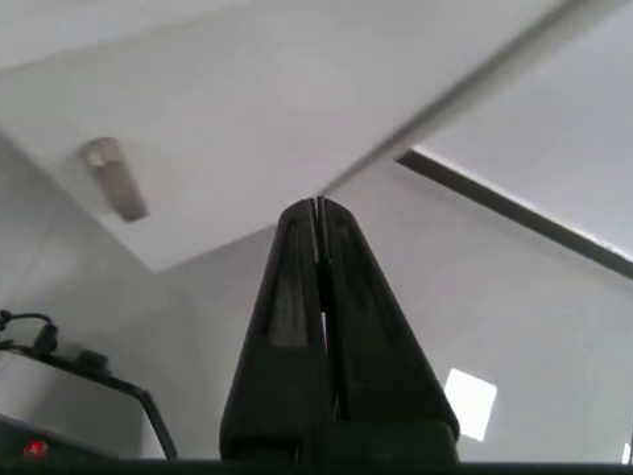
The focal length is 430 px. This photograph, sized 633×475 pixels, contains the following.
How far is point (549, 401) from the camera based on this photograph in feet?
3.811

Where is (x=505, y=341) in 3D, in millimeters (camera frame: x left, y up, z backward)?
(-485, -268, -1149)

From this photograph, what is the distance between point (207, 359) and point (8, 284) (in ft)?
1.431

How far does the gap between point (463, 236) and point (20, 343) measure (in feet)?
3.447

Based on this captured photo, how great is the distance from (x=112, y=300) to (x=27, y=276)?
177 millimetres

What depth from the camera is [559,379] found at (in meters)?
1.178

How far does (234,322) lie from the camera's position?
3.107ft

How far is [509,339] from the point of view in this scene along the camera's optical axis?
1152mm

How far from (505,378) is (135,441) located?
89.7 centimetres

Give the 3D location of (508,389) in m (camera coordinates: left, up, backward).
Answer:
(-0.487, -0.390, -1.135)

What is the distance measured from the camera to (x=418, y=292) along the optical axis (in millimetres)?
1092

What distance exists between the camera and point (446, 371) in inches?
43.04

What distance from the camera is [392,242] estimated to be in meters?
1.088

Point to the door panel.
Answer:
[260,107]

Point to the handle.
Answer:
[116,178]

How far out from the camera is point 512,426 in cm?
112.6
